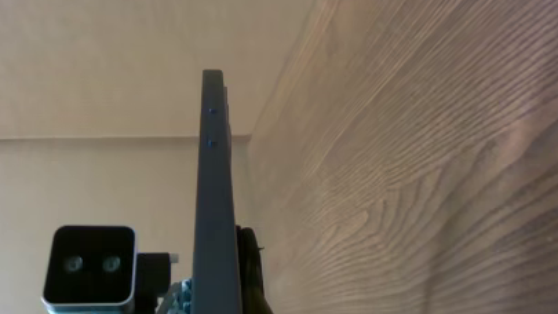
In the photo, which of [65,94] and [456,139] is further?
[65,94]

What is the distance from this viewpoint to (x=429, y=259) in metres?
0.367

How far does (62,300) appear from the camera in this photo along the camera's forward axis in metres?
0.200

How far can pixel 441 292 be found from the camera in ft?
1.166

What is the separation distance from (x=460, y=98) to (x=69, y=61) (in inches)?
19.68

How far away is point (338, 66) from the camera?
0.489 metres

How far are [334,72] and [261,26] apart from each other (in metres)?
0.129

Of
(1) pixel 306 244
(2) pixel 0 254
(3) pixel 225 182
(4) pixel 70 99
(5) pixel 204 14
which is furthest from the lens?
(2) pixel 0 254

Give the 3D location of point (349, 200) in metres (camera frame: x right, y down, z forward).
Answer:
(0.073, 0.046, 0.490)

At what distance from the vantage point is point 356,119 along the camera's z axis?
46.1cm

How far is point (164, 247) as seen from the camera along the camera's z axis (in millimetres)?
882

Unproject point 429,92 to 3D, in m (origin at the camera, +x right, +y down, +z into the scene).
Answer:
(0.111, -0.048, 0.348)

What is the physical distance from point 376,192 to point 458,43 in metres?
0.166

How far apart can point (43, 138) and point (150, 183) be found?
230 millimetres

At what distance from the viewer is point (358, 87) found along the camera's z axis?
0.449m

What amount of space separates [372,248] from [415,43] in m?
0.200

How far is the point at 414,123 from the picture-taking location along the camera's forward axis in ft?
1.215

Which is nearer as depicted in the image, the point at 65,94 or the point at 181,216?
the point at 65,94

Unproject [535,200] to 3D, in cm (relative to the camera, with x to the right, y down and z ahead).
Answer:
(14.3, 2.4, 26.7)

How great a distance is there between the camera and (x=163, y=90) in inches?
27.43

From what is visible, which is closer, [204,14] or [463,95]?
[463,95]

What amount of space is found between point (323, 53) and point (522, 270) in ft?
1.057

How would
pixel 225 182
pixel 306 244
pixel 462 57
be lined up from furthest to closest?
pixel 306 244 → pixel 462 57 → pixel 225 182
